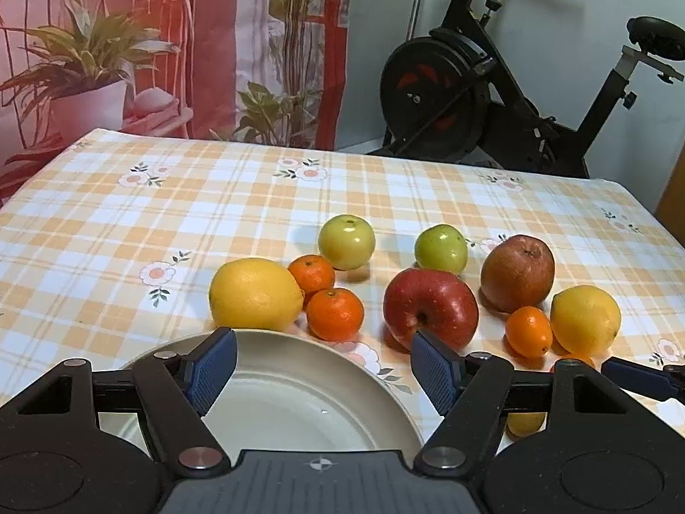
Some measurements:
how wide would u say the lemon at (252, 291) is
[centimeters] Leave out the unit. 6.3
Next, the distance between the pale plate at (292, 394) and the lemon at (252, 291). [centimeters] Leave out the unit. 7.0
